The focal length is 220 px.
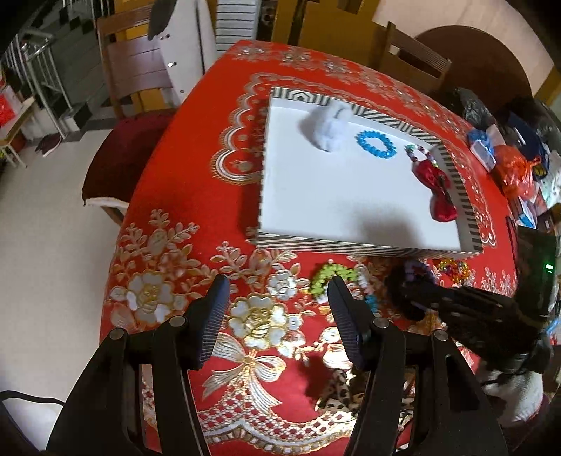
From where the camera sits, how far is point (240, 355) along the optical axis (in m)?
0.161

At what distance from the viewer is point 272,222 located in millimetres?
212

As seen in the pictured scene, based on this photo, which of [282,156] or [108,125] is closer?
[282,156]

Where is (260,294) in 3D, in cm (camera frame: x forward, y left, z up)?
(18.5, 1.6, -5.7)

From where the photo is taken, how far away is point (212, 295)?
96 millimetres

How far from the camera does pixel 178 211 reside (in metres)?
0.203

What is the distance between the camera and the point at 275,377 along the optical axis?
0.157 metres

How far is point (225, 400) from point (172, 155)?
10.47 inches

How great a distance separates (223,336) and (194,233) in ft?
0.325

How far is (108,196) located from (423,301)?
76.5cm

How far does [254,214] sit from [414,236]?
0.202m

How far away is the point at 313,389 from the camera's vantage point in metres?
0.156

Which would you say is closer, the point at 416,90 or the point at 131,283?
the point at 131,283

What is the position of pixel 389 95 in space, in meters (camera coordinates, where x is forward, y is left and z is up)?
(0.400, -0.269, 0.323)

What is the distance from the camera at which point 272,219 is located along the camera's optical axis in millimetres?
213

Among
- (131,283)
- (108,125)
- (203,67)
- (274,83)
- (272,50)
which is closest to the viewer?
(131,283)

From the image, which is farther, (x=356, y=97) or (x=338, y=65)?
(x=338, y=65)

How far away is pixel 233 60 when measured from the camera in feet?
1.149

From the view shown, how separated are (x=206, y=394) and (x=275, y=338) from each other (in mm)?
83

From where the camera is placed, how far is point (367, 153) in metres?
0.279

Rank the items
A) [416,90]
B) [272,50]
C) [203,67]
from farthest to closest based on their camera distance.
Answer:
[203,67]
[416,90]
[272,50]

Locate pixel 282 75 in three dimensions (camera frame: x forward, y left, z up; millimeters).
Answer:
(343, -8, 299)

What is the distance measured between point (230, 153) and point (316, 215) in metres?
0.123
